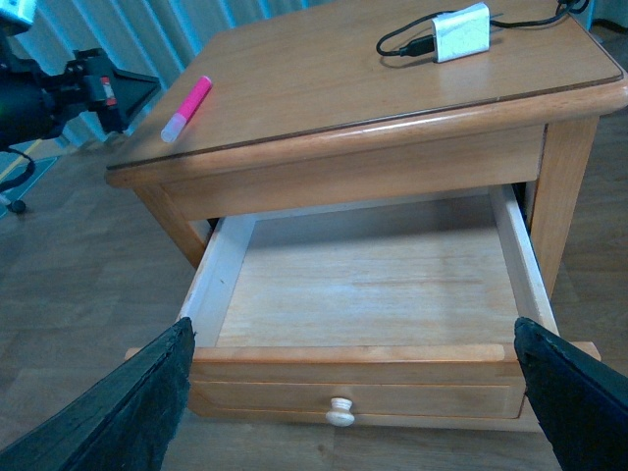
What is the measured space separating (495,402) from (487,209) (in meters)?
0.27

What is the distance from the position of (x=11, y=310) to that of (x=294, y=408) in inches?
46.71

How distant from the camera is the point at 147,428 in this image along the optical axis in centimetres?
8.0

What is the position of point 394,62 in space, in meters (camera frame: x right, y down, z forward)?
(0.082, -0.182, 0.397)

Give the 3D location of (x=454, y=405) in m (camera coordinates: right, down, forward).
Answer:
(0.114, 0.135, 0.317)

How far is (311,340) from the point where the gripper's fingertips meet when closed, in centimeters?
35.0

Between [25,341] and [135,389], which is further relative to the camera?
[25,341]

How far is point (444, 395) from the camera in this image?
306 mm

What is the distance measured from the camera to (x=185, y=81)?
535 mm

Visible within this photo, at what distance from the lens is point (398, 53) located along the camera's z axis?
36.9 centimetres

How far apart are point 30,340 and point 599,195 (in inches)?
55.94

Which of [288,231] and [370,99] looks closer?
[370,99]

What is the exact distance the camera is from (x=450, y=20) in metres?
0.34

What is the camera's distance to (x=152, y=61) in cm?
138.4

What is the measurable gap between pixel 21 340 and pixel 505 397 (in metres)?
1.22

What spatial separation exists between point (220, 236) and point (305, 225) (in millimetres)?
130

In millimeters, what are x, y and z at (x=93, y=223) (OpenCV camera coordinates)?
(-779, -60, 1369)

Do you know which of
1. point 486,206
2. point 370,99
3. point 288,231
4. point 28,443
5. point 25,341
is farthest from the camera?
point 25,341

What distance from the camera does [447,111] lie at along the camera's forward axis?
315 mm

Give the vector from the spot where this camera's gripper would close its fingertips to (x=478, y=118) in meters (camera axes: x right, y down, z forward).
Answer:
(0.122, -0.119, 0.208)

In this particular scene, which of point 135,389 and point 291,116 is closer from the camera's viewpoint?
point 135,389

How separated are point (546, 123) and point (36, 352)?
1.20 meters

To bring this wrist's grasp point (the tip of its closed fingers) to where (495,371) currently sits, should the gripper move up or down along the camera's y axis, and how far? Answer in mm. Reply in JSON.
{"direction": "down", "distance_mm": 68}

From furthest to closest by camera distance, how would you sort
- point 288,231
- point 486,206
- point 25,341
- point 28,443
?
point 25,341 → point 288,231 → point 486,206 → point 28,443

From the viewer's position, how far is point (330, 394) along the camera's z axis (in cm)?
33.8

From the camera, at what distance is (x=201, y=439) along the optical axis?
2.298ft

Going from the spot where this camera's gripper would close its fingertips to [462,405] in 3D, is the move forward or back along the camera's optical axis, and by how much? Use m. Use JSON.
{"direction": "forward", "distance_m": 0.214}
